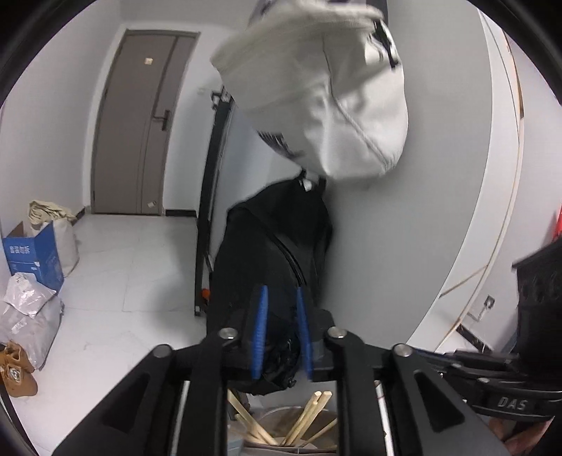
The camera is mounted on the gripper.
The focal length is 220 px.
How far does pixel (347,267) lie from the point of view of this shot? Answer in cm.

approximately 34 cm

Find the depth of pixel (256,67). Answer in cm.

approximately 15 cm

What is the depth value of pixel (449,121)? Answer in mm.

approximately 172 mm

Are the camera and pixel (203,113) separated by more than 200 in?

no

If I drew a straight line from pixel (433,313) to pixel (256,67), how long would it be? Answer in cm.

approximately 42 cm

